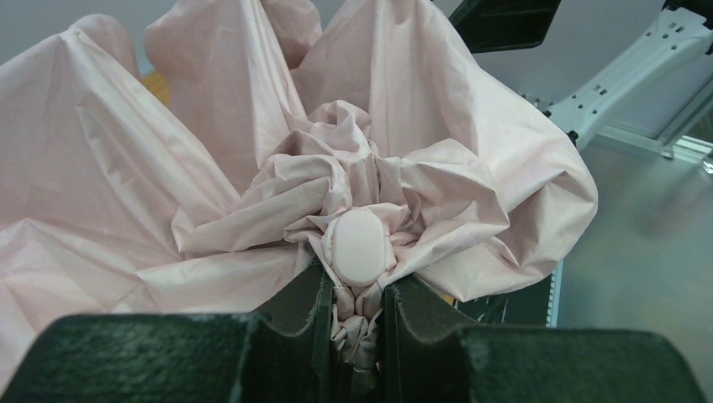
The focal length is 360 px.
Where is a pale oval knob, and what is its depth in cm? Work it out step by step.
Location: (360, 239)
Opposite edges: (360, 210), (360, 286)
Apparent span = 286 - 210 = 76 px
Physical span ~ 2.1 cm
Depth = focal length * physical span / apparent span = 360 * 2.1 / 76 = 9.9 cm
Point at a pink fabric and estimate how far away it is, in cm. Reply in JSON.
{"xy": [171, 207], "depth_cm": 17.2}
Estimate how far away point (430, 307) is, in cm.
8.4
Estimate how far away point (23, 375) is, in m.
0.032
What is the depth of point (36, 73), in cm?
15.7
